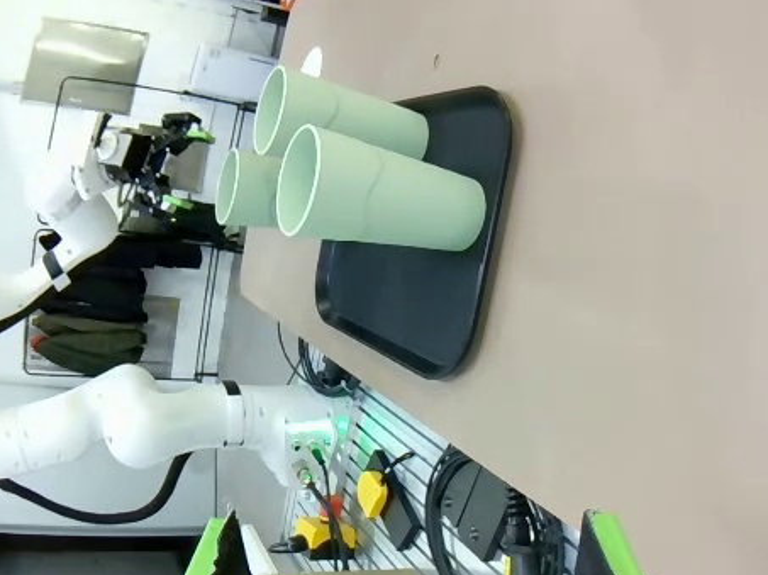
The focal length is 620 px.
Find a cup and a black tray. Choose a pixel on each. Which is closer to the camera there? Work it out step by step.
Cup: pixel (346, 187), depth ≈ 43.2 cm
Black tray: pixel (411, 304), depth ≈ 60.5 cm
Compare the depths: 43.2 < 60.5
Answer: cup
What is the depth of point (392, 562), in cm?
88.8
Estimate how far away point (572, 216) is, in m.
0.424
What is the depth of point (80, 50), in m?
3.378
